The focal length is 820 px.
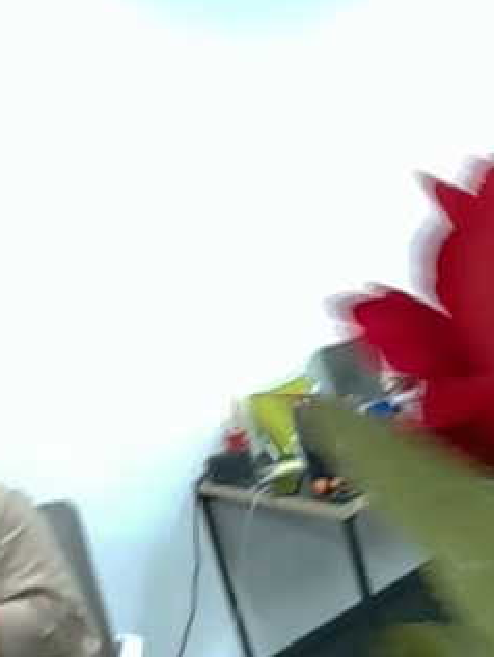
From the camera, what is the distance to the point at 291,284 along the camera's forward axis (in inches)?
106.57

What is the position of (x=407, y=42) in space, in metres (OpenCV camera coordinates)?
(0.599, -1.059, 3.041)

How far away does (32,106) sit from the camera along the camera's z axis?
235.4 centimetres

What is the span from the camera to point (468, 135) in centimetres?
315.4

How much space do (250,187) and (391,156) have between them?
61.4cm

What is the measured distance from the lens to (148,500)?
2.421 meters

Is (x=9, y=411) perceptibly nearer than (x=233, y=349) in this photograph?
Yes

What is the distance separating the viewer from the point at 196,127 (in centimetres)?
259.3

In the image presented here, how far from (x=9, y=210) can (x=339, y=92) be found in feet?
4.022

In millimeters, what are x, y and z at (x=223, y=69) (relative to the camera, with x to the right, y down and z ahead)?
(-70, -820, 2658)

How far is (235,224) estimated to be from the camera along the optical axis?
2626 millimetres

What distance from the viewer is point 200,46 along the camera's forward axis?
2625 millimetres

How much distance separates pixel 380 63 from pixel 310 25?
306 millimetres

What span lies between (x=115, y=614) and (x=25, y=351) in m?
0.797

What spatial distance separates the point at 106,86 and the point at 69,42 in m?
0.151

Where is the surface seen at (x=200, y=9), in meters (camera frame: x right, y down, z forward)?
(-0.140, -0.998, 2.638)

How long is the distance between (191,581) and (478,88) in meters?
2.156

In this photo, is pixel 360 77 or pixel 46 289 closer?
pixel 46 289

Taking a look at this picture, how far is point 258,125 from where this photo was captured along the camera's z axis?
106.40 inches

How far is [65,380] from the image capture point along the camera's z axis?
2324 millimetres

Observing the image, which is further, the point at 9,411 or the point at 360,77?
the point at 360,77
